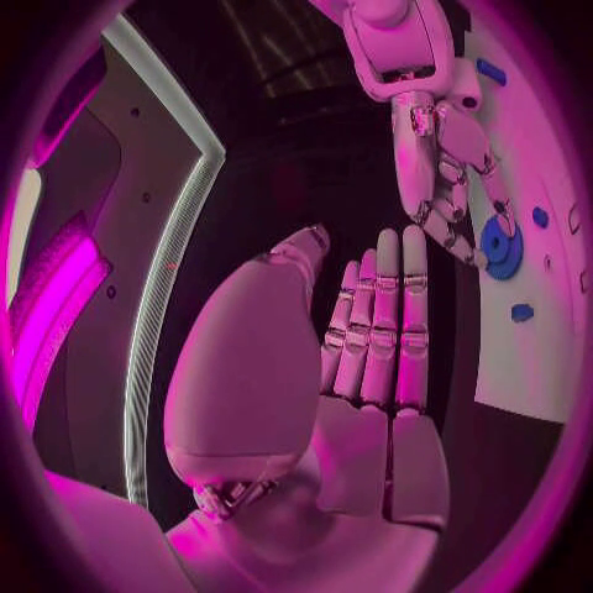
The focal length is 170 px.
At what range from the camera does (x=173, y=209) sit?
1.029 meters

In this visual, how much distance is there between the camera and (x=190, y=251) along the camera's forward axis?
103.7cm

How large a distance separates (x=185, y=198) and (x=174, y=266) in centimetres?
44.5

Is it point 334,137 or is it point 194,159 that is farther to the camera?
point 194,159

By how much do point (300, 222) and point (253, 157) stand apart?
73.8 cm

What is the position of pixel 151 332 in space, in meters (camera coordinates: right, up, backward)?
(-1.051, -0.209, -0.909)

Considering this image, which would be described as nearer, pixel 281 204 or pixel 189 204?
pixel 281 204

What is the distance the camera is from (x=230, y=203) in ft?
3.281

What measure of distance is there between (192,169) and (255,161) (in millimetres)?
596

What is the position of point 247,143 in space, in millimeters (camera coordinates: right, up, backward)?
(-442, 1057, -1187)

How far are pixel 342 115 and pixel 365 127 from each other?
0.747 ft

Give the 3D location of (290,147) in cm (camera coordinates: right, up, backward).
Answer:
(-5.2, 78.9, -94.8)

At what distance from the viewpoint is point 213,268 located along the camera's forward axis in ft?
2.920

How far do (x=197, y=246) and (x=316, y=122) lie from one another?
3.594 feet

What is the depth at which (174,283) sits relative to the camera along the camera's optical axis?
1.023 meters

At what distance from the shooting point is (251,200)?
92.4cm

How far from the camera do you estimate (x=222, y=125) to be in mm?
1110

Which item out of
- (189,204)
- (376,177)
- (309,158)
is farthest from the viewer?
(189,204)

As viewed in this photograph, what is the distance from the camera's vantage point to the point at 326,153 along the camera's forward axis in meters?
0.821

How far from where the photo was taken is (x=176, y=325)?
90.5cm

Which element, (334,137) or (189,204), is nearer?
(334,137)

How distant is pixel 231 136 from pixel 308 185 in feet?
3.469

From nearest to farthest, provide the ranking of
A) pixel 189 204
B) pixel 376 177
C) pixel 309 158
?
pixel 376 177, pixel 309 158, pixel 189 204
